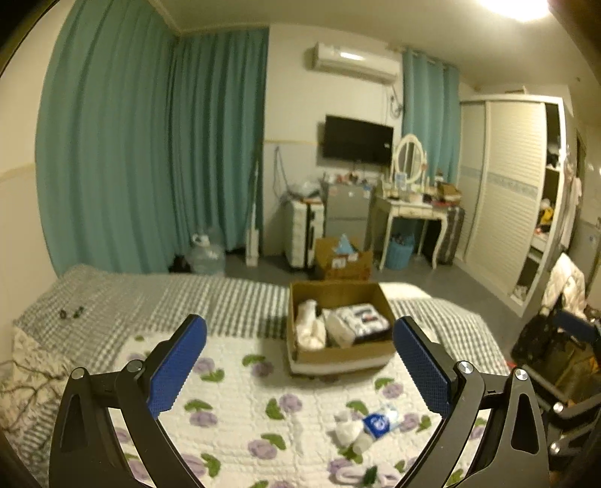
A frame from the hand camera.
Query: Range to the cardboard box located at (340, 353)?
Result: ~14.9 inches.
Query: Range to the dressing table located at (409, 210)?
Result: ~76.6 inches.
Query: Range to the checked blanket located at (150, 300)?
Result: ~21.6 inches.
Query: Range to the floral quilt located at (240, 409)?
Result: ~13.3 inches.
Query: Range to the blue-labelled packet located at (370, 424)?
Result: ~12.4 inches.
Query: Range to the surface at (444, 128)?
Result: ~79.0 inches.
